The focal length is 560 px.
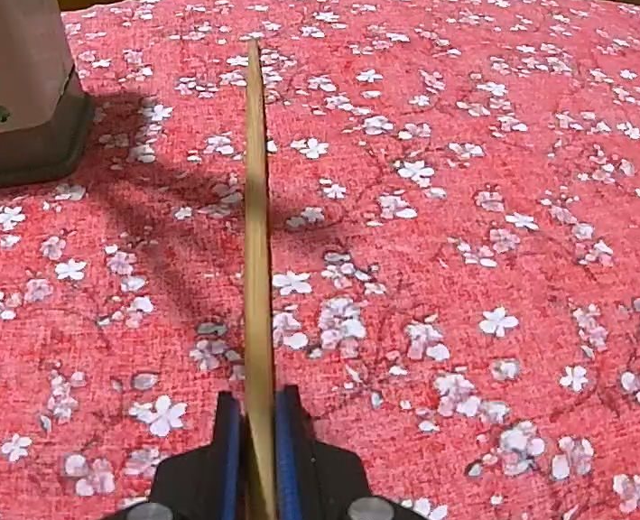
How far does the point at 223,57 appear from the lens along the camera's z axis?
24.4 cm

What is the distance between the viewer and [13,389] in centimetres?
13.1

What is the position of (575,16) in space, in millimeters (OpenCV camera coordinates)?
(163, -151, 298)

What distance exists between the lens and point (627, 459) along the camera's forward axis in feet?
0.392

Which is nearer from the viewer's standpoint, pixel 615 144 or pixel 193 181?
pixel 193 181

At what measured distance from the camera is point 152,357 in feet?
0.458

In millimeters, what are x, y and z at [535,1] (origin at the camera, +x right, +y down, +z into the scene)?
(141, -164, 309)

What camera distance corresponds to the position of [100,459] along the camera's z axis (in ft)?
0.393

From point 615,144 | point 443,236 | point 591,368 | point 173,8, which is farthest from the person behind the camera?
point 173,8

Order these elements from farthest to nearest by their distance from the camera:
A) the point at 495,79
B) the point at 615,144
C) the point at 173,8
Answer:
the point at 173,8, the point at 495,79, the point at 615,144

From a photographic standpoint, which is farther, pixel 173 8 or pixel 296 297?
pixel 173 8

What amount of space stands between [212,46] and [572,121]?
6.70 inches

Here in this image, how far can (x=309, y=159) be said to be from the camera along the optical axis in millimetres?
194

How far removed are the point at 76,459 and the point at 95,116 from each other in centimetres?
15.0

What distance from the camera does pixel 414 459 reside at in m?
0.122

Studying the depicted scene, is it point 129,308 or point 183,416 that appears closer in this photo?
point 183,416

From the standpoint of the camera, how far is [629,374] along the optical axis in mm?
136

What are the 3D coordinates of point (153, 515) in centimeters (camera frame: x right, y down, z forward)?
(-2.3, 3.7, 7.2)

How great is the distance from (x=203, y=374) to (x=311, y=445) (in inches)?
1.97

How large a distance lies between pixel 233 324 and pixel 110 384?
0.037m

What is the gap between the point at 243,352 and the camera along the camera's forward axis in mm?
142

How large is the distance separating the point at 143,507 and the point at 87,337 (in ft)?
0.266

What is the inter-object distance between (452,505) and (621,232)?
0.376ft
